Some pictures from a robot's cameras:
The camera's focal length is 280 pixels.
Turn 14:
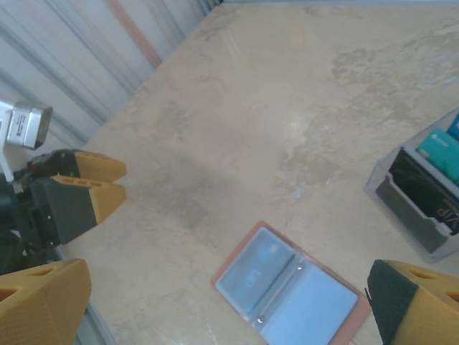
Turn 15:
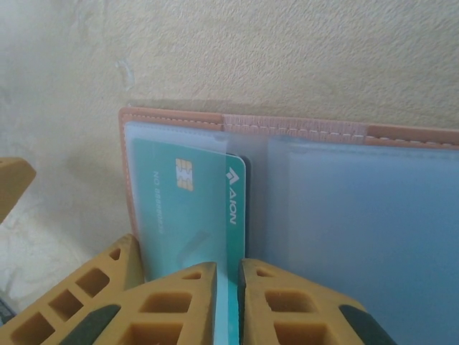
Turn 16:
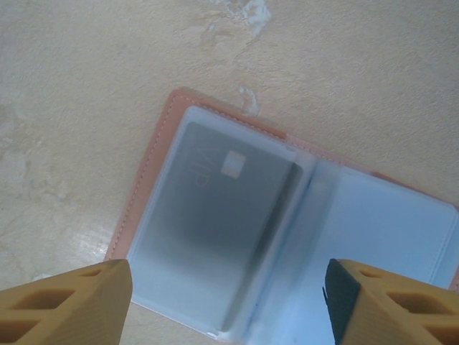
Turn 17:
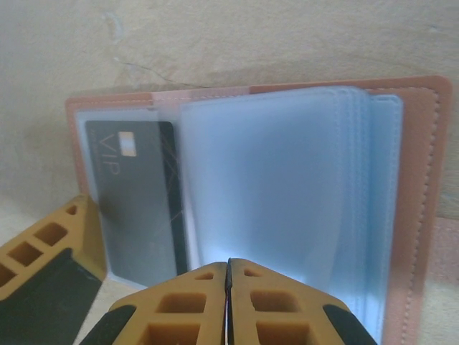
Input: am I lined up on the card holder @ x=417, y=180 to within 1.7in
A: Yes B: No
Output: B
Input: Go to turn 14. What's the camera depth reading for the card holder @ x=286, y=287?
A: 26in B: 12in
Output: B
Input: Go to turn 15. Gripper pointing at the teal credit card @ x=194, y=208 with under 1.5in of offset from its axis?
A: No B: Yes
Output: B
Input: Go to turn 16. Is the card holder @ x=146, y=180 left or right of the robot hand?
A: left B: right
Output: A
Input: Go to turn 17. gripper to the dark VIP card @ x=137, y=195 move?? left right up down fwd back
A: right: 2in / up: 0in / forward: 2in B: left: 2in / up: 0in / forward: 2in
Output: B
